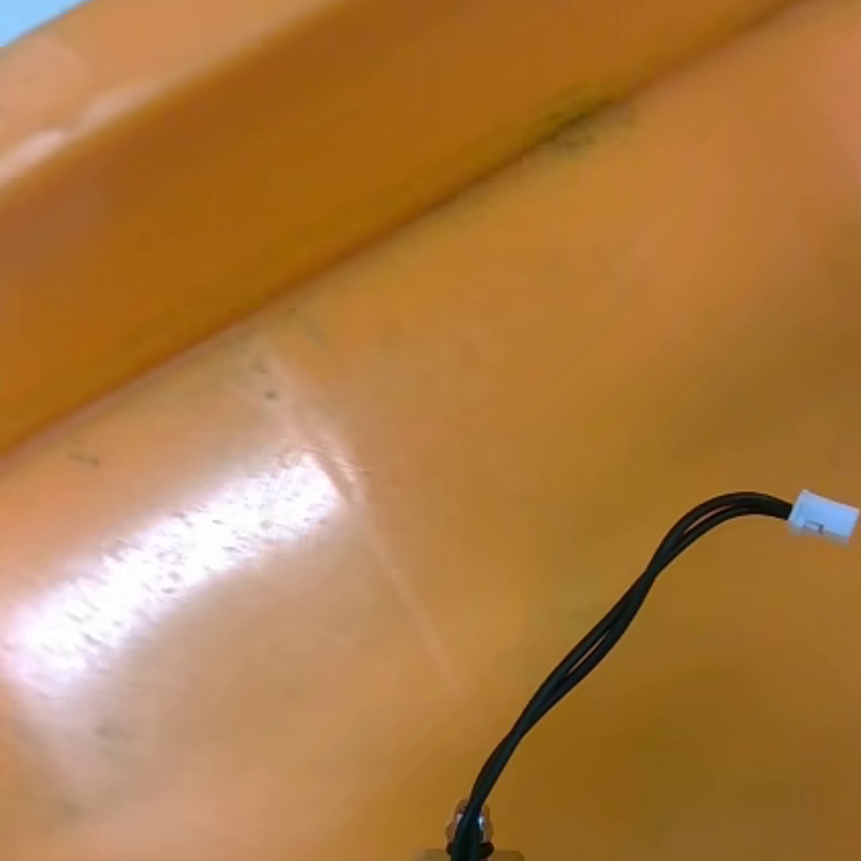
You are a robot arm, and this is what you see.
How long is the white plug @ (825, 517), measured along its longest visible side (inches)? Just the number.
0.5
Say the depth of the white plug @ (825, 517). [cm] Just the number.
16.0
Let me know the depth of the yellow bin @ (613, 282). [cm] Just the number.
15.9
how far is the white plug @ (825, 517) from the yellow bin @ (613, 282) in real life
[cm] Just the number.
6.3
